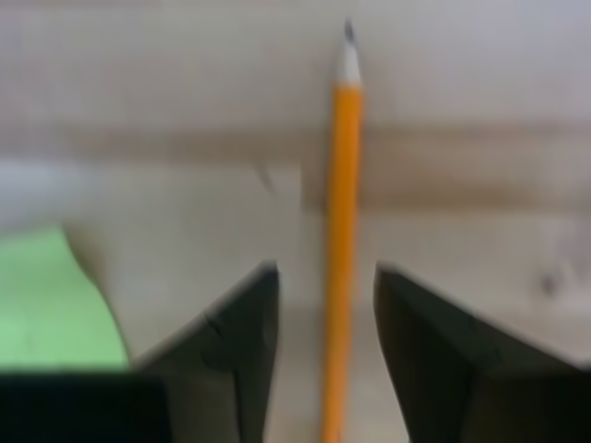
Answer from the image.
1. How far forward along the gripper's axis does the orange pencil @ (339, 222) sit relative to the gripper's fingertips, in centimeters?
Close to 1.8 centimeters.
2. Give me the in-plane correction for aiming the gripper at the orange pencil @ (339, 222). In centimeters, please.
Adjust 0.2 centimeters to the right and 1.2 centimeters up.
